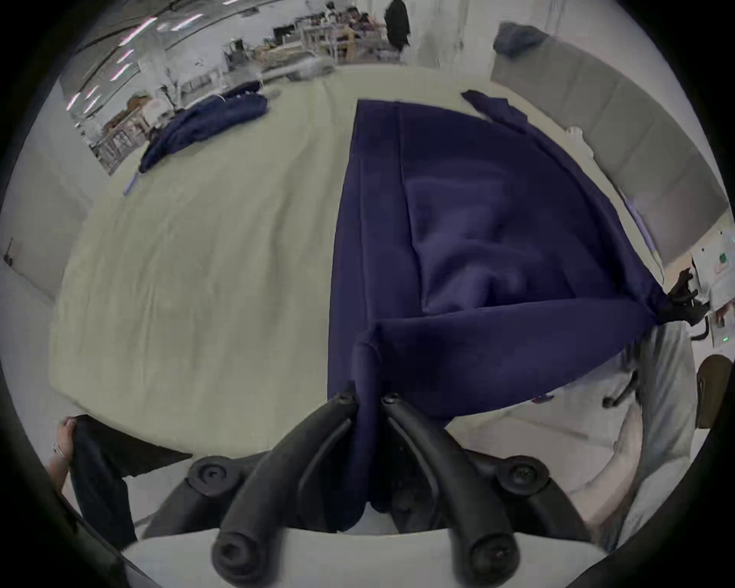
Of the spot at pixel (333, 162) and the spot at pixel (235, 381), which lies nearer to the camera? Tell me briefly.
Closer: the spot at pixel (235, 381)
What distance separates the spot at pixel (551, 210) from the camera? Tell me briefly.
Roughly 17.3 centimetres from the viewpoint.
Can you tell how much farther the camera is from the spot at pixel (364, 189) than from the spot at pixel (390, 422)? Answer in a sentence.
It's 11.3 centimetres farther away.
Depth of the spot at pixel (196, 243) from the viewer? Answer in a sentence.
The camera is 19.6 centimetres from the spot at pixel (196, 243).
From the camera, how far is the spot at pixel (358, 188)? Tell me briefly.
Roughly 19.4 centimetres from the viewpoint.
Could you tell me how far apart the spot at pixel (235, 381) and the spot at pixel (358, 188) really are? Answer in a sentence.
My estimate is 20.5 centimetres.
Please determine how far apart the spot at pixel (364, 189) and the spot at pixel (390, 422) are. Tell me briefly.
Approximately 19.1 centimetres.
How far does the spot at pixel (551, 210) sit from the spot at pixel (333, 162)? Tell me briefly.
26.5 centimetres or so.
